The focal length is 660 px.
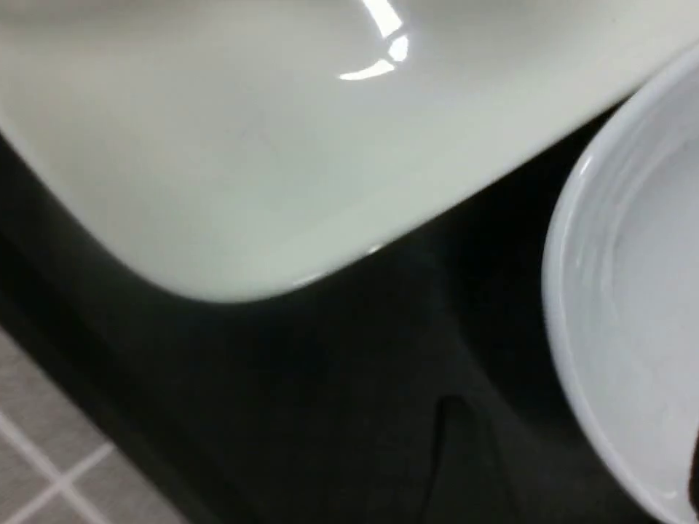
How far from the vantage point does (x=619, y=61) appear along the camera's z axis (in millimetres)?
159

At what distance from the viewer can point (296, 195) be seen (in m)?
0.15

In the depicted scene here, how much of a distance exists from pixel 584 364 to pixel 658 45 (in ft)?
0.27

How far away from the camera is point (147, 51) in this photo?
15.3 cm

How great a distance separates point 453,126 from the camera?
6.25 inches

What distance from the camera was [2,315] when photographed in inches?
6.32

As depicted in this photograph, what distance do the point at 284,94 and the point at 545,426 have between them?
120 millimetres

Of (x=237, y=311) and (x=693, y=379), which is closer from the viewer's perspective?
(x=237, y=311)

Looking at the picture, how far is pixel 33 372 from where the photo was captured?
0.555 ft

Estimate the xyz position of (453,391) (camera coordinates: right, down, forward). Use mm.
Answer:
(29, 36, 185)

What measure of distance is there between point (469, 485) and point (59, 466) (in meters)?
0.13

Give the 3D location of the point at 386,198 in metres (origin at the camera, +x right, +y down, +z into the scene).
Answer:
(0.009, -0.015, 0.155)

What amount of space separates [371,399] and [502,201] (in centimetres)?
6.4

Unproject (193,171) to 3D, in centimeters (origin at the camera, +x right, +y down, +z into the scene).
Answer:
(-3.6, -2.1, 15.2)

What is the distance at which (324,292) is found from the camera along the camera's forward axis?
173 mm

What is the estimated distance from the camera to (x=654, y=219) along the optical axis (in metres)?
0.18

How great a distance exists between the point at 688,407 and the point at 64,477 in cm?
17.7

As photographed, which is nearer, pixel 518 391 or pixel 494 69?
pixel 494 69

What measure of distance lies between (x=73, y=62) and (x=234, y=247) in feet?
0.18

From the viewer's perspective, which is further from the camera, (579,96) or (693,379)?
(693,379)

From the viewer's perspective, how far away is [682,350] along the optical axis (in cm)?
19.5
